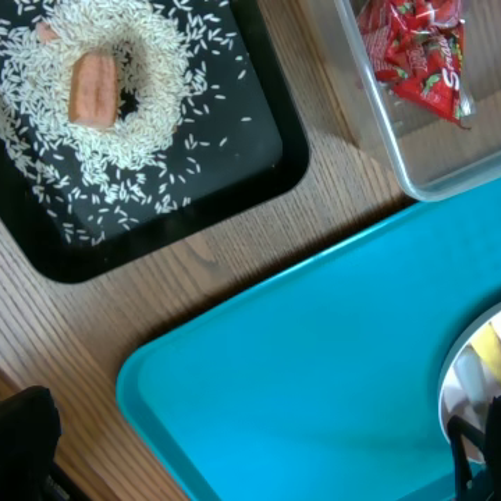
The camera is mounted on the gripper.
### lateral delta fingertips to the teal tray near (279, 397)
I need it in centimetres. Format: JSON Positive means left.
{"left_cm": -0.5}

### would 14 cm of forward travel leave the gripper short of the teal tray near (279, 397)
Format: JSON
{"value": true}

### What depth does the camera see the black tray near (245, 178) at? I need it in centimetres. Format: JSON
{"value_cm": 31.5}

### In this wrist-cam shot, is the black tray near (245, 178) on the left or the right side of the fingers? Format: JSON
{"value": "left"}

